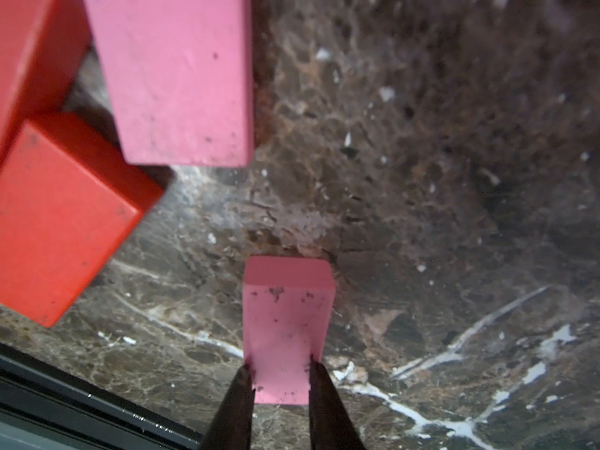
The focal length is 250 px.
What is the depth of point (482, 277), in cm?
9.4
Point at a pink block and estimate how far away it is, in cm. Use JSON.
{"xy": [288, 286], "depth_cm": 7.9}
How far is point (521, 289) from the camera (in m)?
0.097
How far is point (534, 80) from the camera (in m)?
0.064
